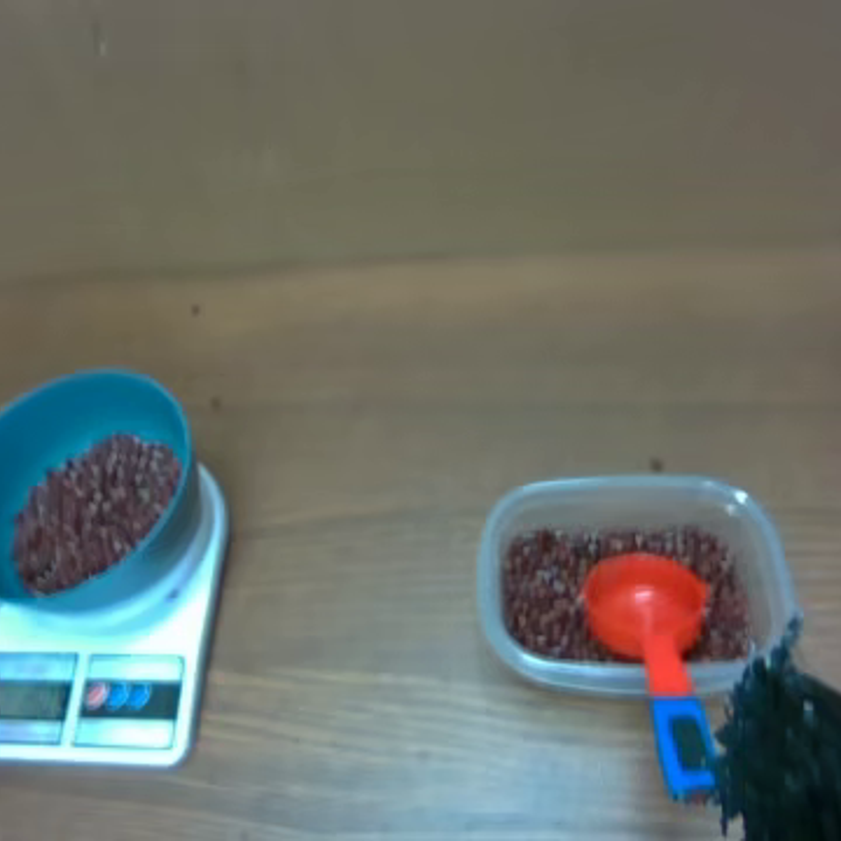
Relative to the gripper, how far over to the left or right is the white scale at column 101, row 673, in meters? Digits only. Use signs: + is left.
0.171
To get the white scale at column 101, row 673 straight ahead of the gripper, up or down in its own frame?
down
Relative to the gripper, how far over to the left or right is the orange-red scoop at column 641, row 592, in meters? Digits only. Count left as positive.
-0.150
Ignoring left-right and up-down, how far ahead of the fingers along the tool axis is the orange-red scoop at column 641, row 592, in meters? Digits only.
0.272
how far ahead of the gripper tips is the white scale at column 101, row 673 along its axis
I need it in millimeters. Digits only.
295
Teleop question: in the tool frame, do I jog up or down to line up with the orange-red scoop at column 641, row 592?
down
